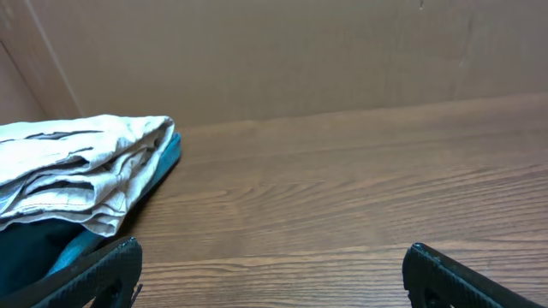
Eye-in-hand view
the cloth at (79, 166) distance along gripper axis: 6.8 inches.
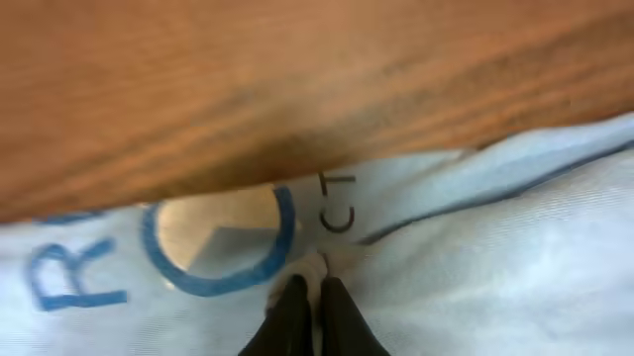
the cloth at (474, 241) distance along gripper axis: 1.0 inches.
